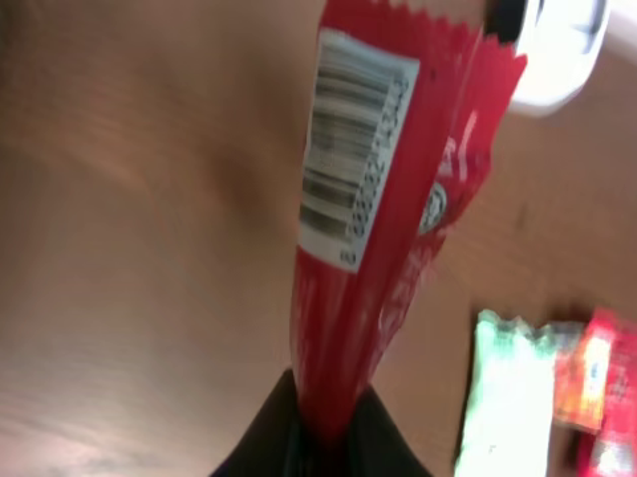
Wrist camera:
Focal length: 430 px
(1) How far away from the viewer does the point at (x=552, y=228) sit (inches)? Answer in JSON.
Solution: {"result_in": 17.7}
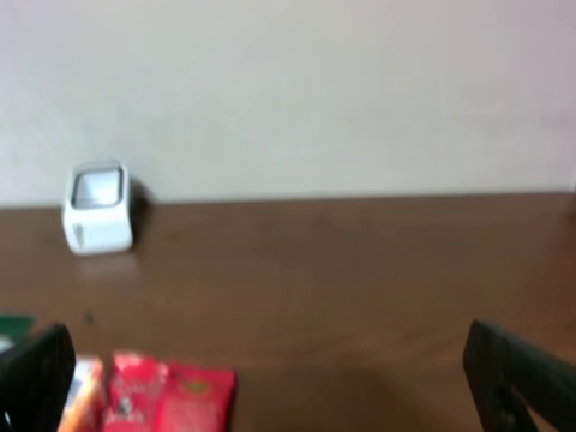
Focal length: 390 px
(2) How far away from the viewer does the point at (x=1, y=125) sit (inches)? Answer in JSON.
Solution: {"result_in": 23.1}
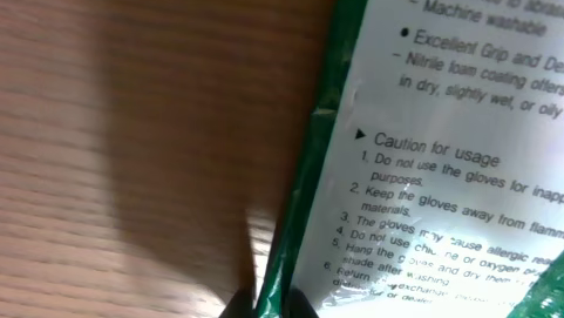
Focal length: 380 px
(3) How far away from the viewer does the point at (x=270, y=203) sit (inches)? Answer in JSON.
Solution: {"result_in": 3.3}
